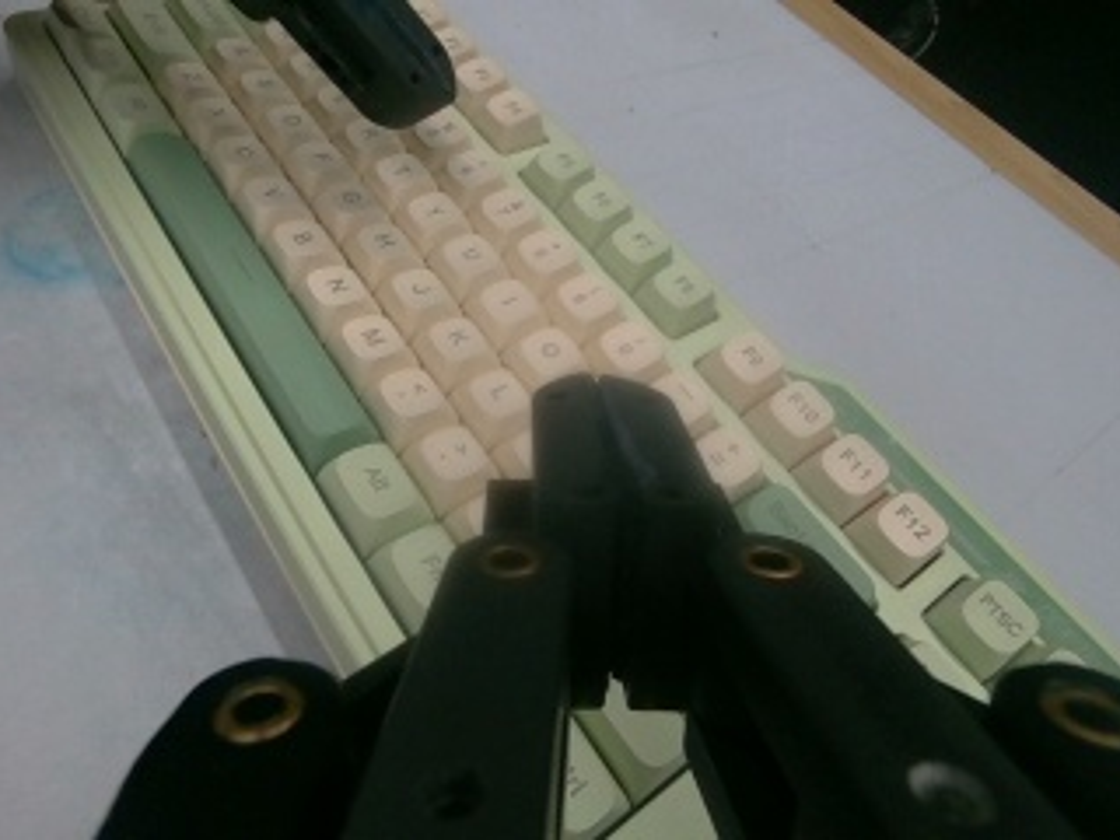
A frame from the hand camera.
For a person standing opposite the camera and facing it, which side of the Ctrl key located at (981,621) is the green space bar located at (309,400) on from their point of view, right or left?
Right
Would a gripper entering from the right border of the photo reach the green space bar located at (309,400) sooner than one entering from the left border?
No
Sorting by position in the frame with the highest in the image listed first, which of the Ctrl key located at (981,621) or the green space bar located at (309,400) comes first?
The green space bar
